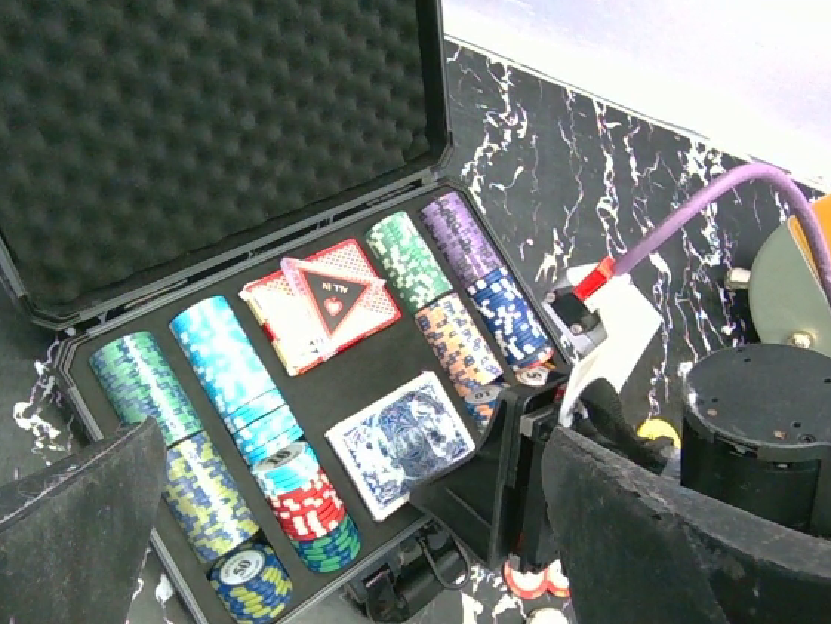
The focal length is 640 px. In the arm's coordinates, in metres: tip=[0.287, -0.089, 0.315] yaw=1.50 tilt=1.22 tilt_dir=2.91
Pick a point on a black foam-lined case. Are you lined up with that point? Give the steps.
Black foam-lined case: pixel (184, 138)
Where the gripper would land, going straight down: (192, 511)
Gap right in the image ≈ -0.026 m
Gap up in the image ≈ 0.222 m
Image right, in the arm's axes = (cos(yaw), sin(yaw)) = (cos(1.50), sin(1.50)) = (0.071, 0.997)
Image up, in the arm's axes = (-sin(yaw), cos(yaw)) = (-0.997, 0.071)
Move = gap right × image right + gap up × image up = -0.026 × (0.071, 0.997) + 0.222 × (-0.997, 0.071) = (-0.223, -0.010) m
Goal = tip + move = (0.287, -0.089) + (-0.223, -0.010) = (0.064, -0.099) m
Length of the move = √((-0.223)² + (-0.010)²) = 0.223 m
Lined up (within 0.02 m)? 0.223 ≥ 0.02, so no
